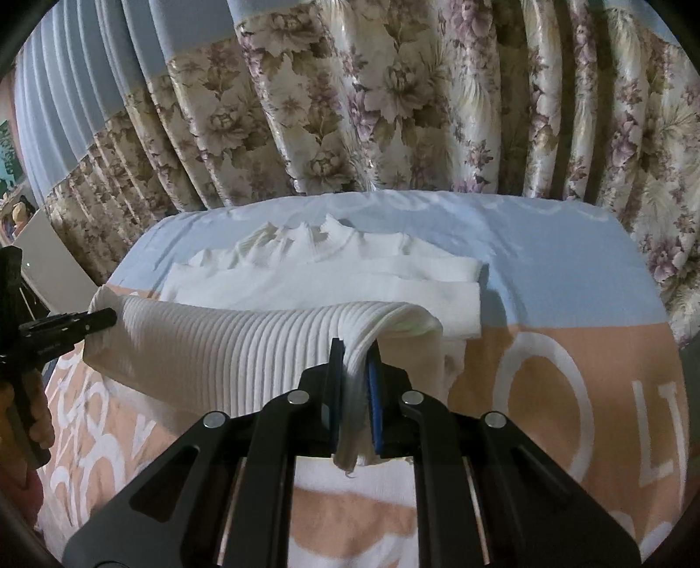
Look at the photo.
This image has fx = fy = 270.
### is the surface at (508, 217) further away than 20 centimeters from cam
yes

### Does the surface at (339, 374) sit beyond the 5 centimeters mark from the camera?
yes

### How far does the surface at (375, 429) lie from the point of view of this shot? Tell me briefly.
Close to 6.9 centimeters.

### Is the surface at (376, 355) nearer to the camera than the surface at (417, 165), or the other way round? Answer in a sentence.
The surface at (376, 355) is closest.

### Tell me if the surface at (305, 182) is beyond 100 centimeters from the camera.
no

